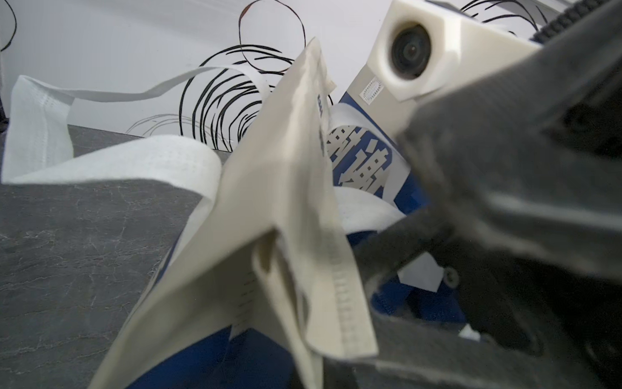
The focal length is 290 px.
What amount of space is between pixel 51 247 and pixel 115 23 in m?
0.33

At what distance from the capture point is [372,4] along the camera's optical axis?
494 millimetres

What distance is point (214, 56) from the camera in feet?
1.63

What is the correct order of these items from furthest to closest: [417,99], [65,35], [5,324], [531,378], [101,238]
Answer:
1. [65,35]
2. [101,238]
3. [5,324]
4. [417,99]
5. [531,378]

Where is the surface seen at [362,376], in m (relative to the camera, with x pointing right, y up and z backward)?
(0.054, -0.174, -0.303)

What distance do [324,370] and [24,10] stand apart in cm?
62.0

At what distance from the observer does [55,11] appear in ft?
1.39

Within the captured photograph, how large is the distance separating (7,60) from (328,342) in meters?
0.65

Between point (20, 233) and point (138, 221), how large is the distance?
10.7 cm

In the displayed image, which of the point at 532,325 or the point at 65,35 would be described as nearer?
the point at 532,325

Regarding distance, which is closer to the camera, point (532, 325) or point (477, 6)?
point (532, 325)

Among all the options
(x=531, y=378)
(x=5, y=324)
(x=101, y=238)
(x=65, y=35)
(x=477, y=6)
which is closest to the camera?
(x=531, y=378)

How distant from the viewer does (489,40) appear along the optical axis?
0.10 m

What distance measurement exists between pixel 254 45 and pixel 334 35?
0.486 feet

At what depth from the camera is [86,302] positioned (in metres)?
0.28

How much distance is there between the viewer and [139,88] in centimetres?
50.1

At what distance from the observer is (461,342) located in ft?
0.23

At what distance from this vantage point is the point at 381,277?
77 mm

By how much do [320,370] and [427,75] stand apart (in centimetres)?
10.5

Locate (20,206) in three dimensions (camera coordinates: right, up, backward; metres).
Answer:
(-0.332, -0.011, -0.338)

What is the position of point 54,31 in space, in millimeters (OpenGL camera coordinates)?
(-393, 235, -434)

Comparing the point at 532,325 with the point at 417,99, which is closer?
the point at 532,325

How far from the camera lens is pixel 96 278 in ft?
0.99
